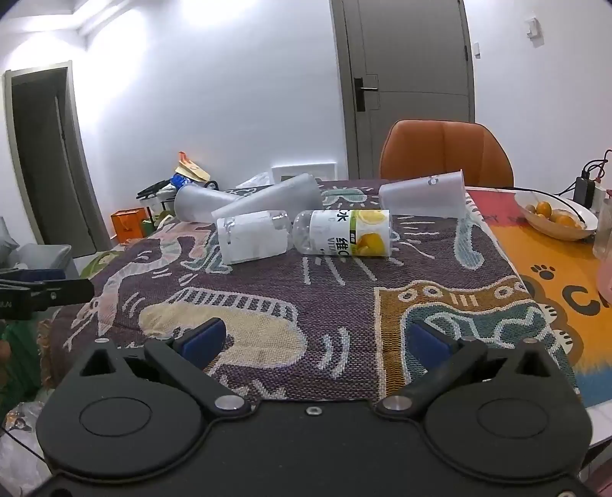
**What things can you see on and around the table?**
Translucent cups, bottle, patterned cloth, bowl of orange fruit, brown chair

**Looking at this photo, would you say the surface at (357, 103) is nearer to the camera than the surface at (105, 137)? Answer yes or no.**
Yes

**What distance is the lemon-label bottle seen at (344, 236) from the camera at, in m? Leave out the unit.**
0.4

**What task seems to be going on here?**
I seem to be getting ready to handle the cups and bottle lying on the table, though my gripper isn't holding anything yet.

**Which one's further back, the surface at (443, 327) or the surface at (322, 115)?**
surface at (322, 115)

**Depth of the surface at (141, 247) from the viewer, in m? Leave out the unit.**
0.5

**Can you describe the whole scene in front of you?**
A table covered with a dark patterned cloth stands in a white-walled room, with translucent cups and a plastic bottle lying on their sides on it. A brown chair is behind the table, and there are grey doors in the background. My black gripper, with blue pads on its fingers, is at the bottom of the view.

